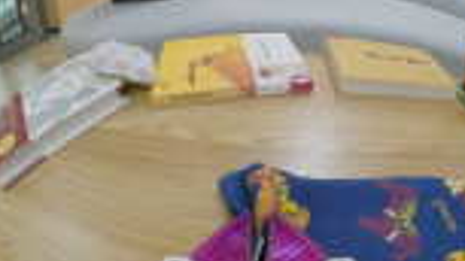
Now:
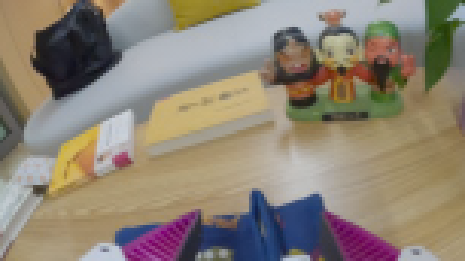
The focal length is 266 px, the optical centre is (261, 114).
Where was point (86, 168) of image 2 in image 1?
[238, 78]
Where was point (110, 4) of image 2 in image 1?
out of view
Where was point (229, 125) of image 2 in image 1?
[426, 90]
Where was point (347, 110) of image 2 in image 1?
out of view
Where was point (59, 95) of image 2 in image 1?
out of view
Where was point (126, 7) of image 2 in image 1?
out of view
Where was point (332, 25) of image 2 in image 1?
out of view
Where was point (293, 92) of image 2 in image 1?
out of view
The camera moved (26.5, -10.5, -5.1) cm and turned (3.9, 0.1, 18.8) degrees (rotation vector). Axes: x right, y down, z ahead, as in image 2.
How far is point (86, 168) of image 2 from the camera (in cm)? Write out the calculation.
Same point in image 1: (238, 78)
Lens distortion: too large to triangulate
Depth ≈ 38.2 cm
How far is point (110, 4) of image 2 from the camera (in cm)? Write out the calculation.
Same point in image 1: out of view, so can't triangulate
Depth ≈ 239.7 cm
